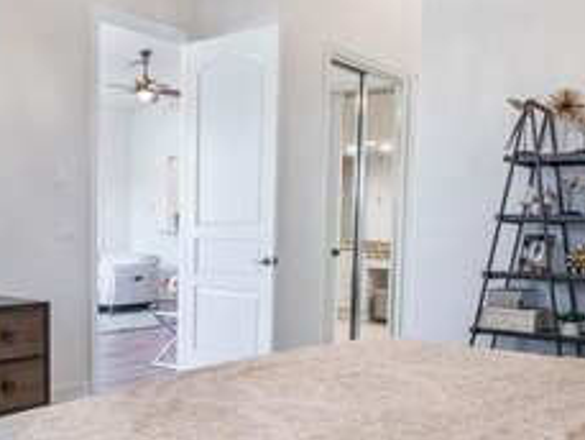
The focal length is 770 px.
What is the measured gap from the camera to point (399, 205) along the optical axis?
5.90 meters

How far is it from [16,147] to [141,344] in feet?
10.1

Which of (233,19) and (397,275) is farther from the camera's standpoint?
(397,275)

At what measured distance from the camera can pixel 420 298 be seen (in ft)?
13.9

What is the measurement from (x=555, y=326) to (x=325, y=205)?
1.88 m

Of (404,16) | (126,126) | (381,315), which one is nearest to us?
(404,16)

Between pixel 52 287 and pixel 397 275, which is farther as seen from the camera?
pixel 397 275

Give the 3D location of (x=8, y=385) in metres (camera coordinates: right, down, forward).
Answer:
(-1.31, 0.76, 3.45)

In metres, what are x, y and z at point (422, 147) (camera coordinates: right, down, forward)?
(0.69, -0.38, 4.25)

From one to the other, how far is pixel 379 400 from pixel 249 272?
2941mm

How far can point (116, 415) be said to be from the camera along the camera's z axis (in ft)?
4.71

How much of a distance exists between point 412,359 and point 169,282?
788 cm

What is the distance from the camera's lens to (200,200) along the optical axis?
16.0ft

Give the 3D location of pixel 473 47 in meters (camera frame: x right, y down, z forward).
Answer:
(0.93, -0.87, 4.14)

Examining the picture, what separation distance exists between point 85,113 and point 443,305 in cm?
223

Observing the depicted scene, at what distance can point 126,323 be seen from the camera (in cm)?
803

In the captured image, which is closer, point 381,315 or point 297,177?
point 297,177

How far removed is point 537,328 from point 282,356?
6.25 ft

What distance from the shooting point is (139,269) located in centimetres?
914

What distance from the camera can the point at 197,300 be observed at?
4825 mm

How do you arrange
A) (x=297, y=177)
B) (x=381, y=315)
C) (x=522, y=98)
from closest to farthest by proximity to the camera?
(x=522, y=98)
(x=297, y=177)
(x=381, y=315)

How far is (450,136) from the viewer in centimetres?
416

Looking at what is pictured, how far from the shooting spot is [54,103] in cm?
422
